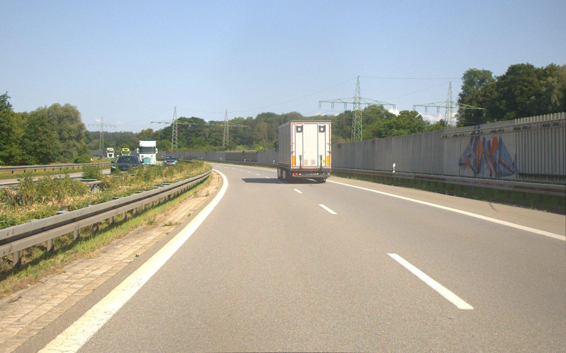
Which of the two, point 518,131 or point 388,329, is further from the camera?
point 518,131

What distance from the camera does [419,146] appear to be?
67389 millimetres

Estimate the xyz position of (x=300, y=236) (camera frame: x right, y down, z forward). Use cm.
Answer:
(38, 123, 1965)

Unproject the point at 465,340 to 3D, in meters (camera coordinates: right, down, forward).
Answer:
(1.55, 1.40, 8.48)

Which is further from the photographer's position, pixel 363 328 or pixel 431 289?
pixel 431 289

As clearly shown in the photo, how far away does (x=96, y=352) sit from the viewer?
7.96 metres

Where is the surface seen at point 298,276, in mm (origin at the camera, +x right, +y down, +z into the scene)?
(217, 1317, 12870)

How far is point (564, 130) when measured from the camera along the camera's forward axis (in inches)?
1430

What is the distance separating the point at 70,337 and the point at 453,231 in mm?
13289

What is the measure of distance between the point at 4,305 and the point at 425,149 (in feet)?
183

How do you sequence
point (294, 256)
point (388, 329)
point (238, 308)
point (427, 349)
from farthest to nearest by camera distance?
point (294, 256) > point (238, 308) > point (388, 329) > point (427, 349)

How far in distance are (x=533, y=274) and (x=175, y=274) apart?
4.68 metres

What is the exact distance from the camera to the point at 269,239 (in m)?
19.0

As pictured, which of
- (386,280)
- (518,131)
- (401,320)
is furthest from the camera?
(518,131)

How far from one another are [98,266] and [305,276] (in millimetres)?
3159

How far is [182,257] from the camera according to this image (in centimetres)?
1548

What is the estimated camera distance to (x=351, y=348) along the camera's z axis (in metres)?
8.05

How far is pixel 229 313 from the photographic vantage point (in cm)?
988

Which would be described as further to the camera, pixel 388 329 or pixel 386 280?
pixel 386 280

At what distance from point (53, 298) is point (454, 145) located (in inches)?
1842

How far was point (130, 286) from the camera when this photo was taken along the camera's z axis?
12.0 m

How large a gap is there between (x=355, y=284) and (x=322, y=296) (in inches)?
41.6

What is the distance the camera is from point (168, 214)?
26.9 m
